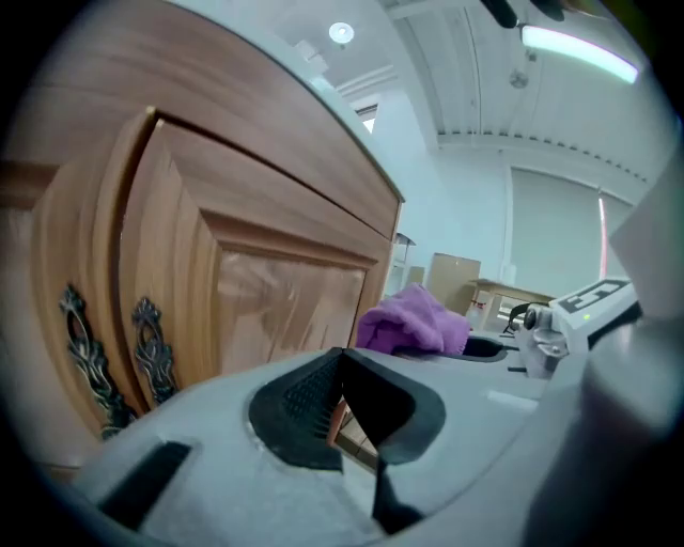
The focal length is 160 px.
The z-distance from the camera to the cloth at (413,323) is 4.4 in.
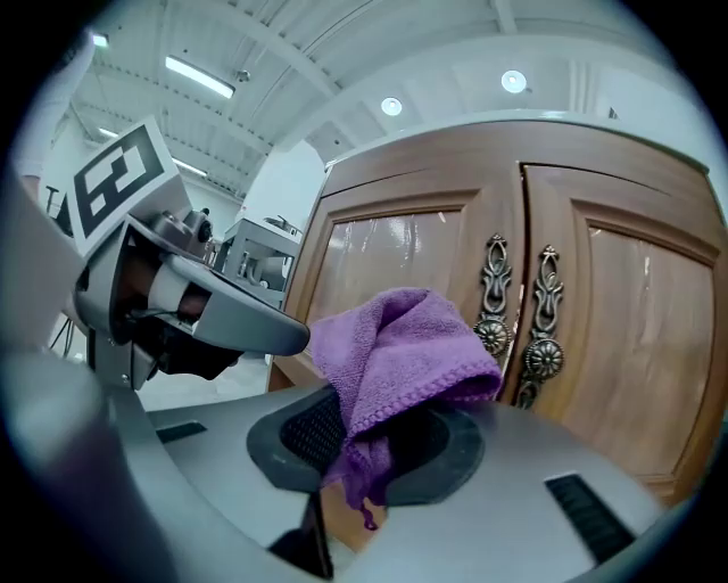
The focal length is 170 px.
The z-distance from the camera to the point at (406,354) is 3.2 in.
